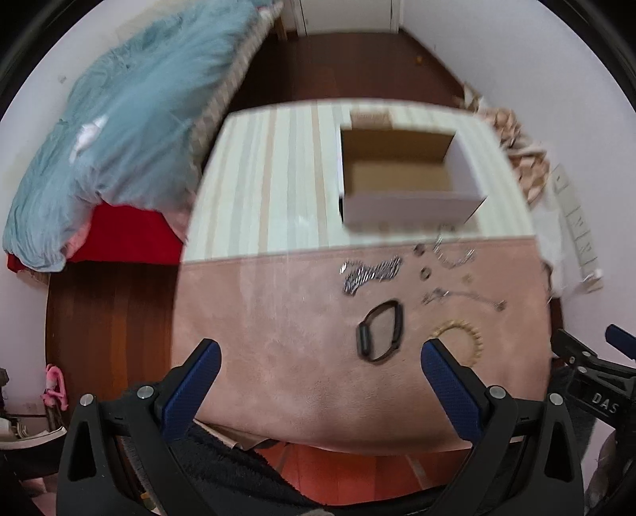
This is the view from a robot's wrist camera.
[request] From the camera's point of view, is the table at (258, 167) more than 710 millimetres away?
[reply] No.
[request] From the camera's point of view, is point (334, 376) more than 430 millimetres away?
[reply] No.
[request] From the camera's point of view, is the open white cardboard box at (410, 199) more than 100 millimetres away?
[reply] Yes.
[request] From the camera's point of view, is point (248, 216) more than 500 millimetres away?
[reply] No.
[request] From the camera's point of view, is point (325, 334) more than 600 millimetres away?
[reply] No.
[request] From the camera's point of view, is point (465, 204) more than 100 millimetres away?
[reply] Yes.
